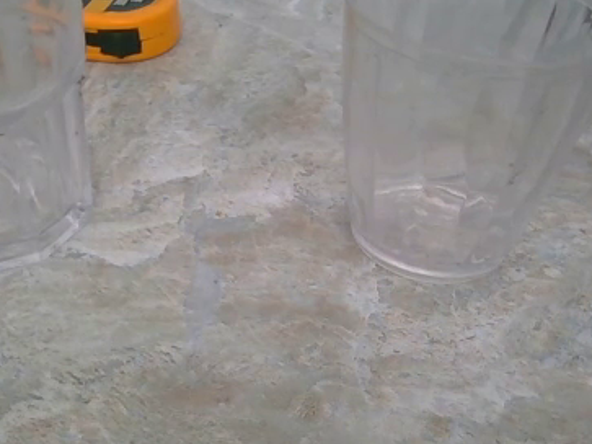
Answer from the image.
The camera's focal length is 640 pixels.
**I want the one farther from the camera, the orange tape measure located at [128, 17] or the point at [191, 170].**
orange tape measure located at [128, 17]

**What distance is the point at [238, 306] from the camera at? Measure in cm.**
19.1

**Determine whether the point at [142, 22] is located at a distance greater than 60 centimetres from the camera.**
No.

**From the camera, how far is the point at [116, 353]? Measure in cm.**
17.4

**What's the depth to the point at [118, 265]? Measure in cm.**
20.2

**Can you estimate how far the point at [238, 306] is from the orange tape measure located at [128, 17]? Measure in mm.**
169

